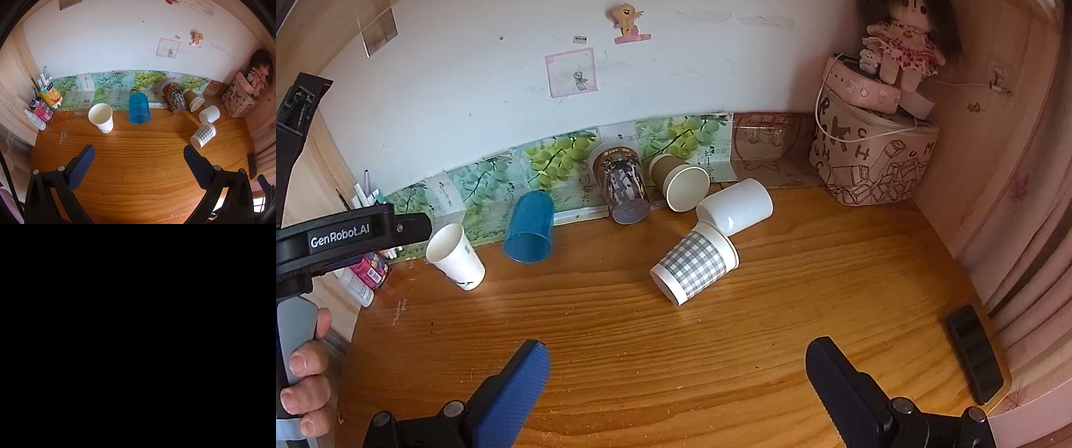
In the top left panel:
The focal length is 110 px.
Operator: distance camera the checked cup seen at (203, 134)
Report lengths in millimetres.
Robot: About 296 mm.
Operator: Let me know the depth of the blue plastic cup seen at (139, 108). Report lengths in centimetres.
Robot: About 33.5 cm.
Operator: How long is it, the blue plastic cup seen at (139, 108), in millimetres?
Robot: About 112 mm.
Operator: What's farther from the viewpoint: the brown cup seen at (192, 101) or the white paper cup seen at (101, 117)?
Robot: The brown cup.
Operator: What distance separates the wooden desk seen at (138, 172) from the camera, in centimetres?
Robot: About 28.5 cm.
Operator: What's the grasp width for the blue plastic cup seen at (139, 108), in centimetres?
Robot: About 6.8 cm.
